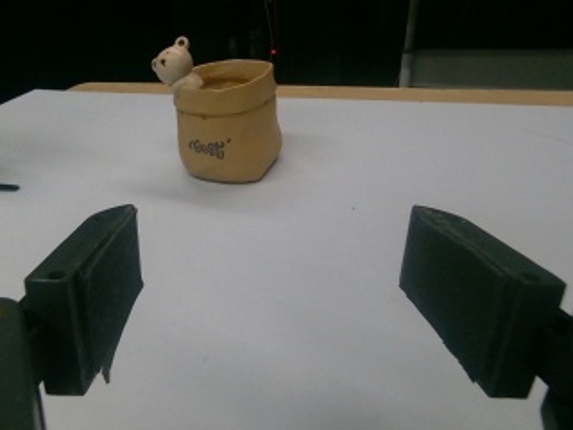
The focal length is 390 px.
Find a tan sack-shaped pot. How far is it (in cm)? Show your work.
Position in the image: (228, 129)
Edges: (178, 127), (276, 117)
Apparent span = sqrt((276 - 178)^2 + (127 - 117)^2) = 99 px
Actual span ≈ 7.4 cm
Distance from the camera = focal length * actual span / apparent span = 390 * 7.4 / 99 = 29.2 cm
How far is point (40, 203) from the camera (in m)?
0.34
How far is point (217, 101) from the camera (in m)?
0.27
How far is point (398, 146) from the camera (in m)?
0.32
